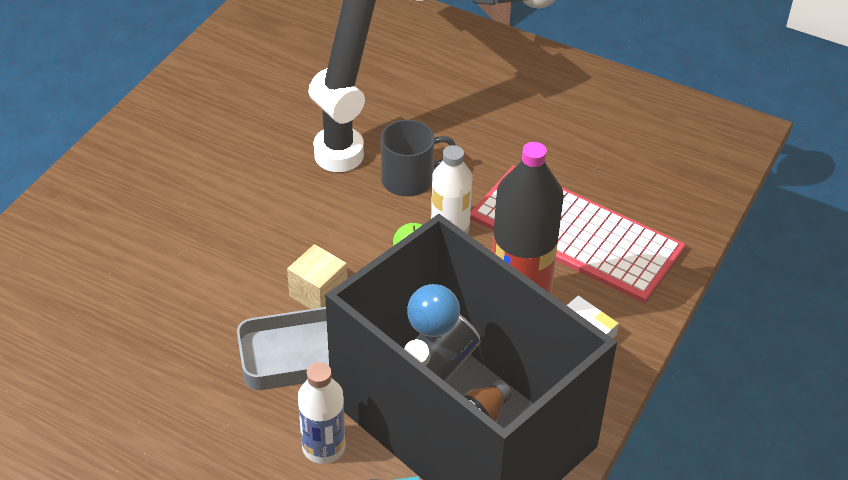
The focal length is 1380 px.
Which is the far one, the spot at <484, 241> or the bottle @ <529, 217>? the spot at <484, 241>
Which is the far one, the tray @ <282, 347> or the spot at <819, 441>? the spot at <819, 441>
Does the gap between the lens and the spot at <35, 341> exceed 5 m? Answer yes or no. no
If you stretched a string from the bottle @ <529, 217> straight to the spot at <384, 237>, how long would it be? 0.35 m
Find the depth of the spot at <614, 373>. 1.89 m
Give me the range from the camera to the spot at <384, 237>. 2.06 m
